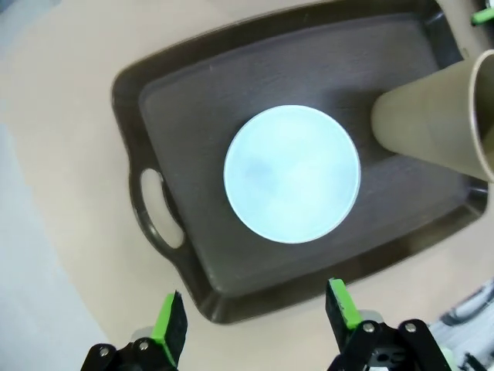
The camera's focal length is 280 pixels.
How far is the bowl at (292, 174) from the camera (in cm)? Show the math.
Actual size ≈ 12.6 cm
Opposite edges: (243, 125), (340, 222)
Size in pixels = √((340 - 243)² + (222 - 125)²) = 137 px
Depth = focal length × actual size / size in pixels = 280 × 12.6 / 137 = 25.8 cm
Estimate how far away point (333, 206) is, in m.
0.25
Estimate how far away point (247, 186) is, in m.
0.26
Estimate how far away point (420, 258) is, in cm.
33.0
